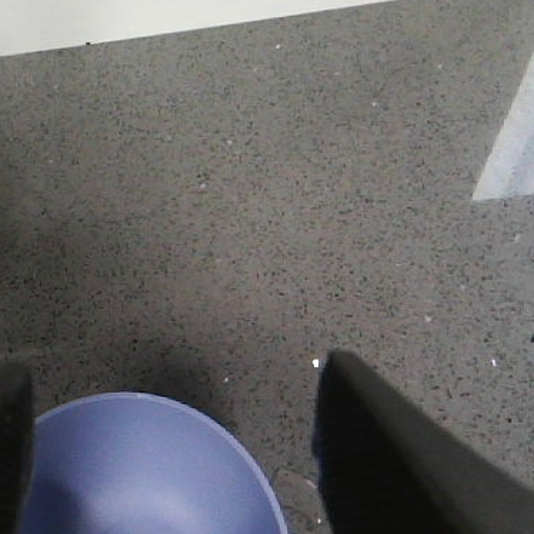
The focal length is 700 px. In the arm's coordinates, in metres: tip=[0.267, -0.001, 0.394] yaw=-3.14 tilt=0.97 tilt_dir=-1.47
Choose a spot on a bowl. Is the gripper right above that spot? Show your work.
Bowl: at (142, 489)
Spot straight below the gripper: below the picture
Offset right in the picture: about -0.061 m
Offset up in the picture: about 0.050 m
Picture right, in the arm's axes = (cos(yaw), sin(yaw)) = (cos(-3.14), sin(-3.14)) = (-1.000, -0.002)
Picture up, in the arm's axes = (-sin(yaw), cos(yaw)) = (0.002, -1.000)
Move = offset right * picture right + offset up * picture up = -0.061 * (-1.000, -0.002) + 0.050 * (0.002, -1.000) = (0.061, -0.050) m
New position = tip + move = (0.267, -0.001) + (0.061, -0.050) = (0.328, -0.051) m
Length of the move = sqrt(0.061^2 + (-0.050)^2) = 0.079 m
Lined up (within 0.02 m)? 0.079 >= 0.02, so no
